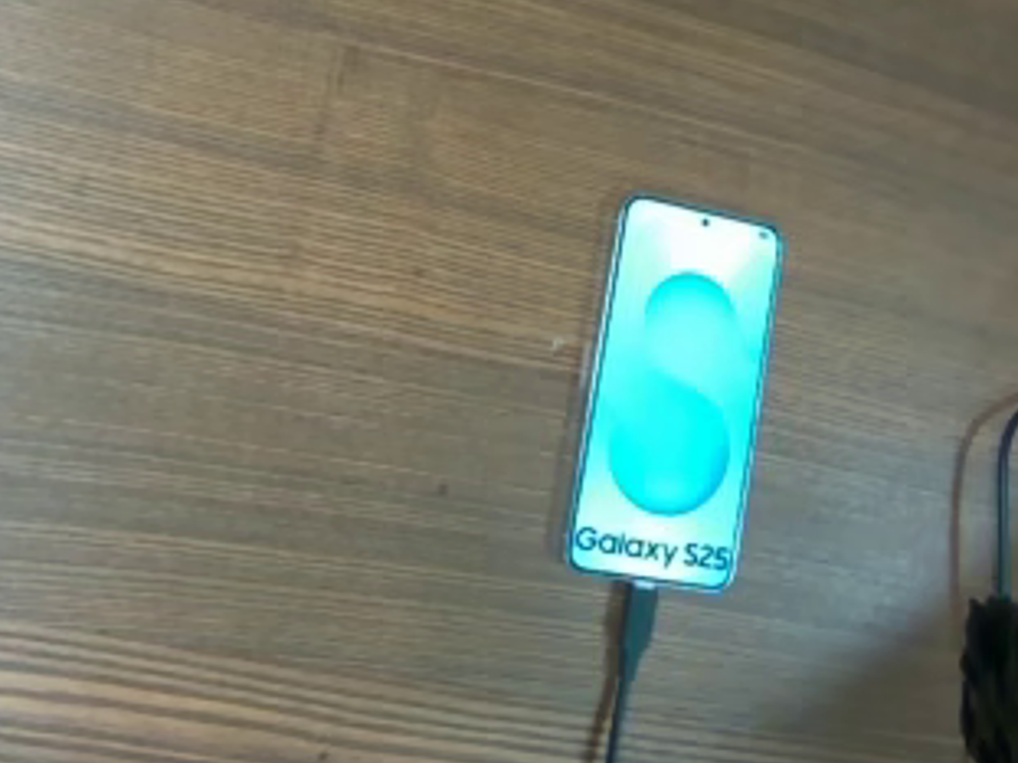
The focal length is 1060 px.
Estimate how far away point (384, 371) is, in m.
0.391
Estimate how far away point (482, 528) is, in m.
0.397
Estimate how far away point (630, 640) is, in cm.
40.8
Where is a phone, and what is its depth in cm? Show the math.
Position in the image: (679, 361)
Edge pixels: (647, 581), (701, 212)
Span in the image = √((701 - 647)² + (581 - 212)²) = 373 px
Physical span ≈ 14.5 cm
Depth = focal length × physical span / span in the image = 1060 × 14.5 / 373 = 41.2 cm
